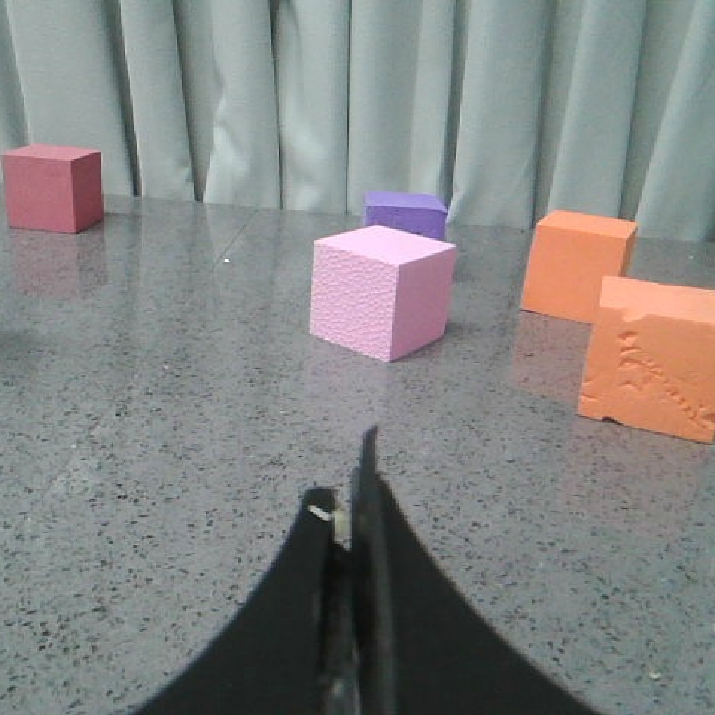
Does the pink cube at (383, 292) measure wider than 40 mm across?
yes
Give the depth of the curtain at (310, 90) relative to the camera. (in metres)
0.724 m
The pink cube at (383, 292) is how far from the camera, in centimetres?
40.7 cm
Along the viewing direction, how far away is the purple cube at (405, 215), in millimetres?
537 mm
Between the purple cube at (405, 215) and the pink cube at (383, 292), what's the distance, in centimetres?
14.8 cm
